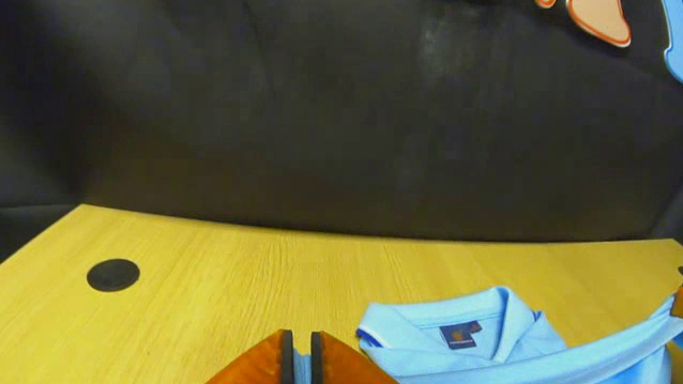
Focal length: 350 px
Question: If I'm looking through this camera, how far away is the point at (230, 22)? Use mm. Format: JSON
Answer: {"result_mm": 278}

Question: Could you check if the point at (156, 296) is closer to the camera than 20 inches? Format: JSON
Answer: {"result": true}

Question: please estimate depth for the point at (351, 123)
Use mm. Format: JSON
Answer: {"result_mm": 331}

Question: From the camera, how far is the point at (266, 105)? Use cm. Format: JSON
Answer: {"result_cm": 31.8}

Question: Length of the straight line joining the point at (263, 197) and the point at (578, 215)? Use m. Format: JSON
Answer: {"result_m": 0.429}

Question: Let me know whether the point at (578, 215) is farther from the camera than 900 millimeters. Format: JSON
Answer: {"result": false}

